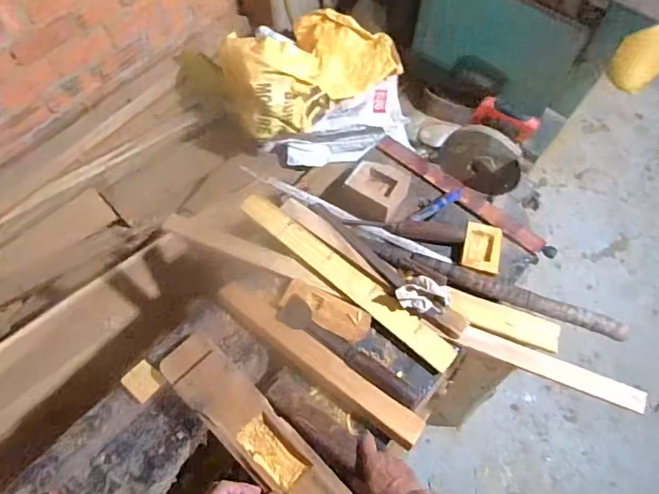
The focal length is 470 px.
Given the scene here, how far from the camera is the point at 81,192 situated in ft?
4.711

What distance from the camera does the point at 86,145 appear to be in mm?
1444

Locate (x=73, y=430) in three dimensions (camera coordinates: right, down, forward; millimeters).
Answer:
(-405, 292, 751)

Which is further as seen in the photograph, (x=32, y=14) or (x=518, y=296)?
(x=32, y=14)

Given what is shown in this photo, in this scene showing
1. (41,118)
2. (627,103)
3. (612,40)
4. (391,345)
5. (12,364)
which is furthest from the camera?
(627,103)

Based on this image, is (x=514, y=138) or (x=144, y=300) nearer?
(x=144, y=300)

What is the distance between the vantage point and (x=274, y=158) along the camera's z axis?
1506 mm

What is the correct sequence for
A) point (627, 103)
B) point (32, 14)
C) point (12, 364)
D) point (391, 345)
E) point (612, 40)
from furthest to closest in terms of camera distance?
1. point (627, 103)
2. point (612, 40)
3. point (32, 14)
4. point (12, 364)
5. point (391, 345)

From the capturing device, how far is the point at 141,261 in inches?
46.18

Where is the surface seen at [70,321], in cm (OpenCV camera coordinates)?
(-60.2, 17.5, 111.4)

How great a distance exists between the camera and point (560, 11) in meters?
1.483

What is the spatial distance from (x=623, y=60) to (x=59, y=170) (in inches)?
78.34

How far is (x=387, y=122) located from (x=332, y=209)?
2.122 feet

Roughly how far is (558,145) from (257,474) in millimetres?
1840

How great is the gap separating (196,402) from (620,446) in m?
1.311

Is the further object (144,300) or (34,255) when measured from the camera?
(34,255)

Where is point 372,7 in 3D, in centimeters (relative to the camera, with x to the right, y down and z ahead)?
(19.5, -106.9, 213.9)

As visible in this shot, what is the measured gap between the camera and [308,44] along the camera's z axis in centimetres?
154.9

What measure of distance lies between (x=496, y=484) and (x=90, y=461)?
1115 millimetres

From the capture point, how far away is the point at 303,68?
133.1 centimetres

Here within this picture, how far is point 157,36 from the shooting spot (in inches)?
61.53

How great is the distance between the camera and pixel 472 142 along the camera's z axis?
4.489ft

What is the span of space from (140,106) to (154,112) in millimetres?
46
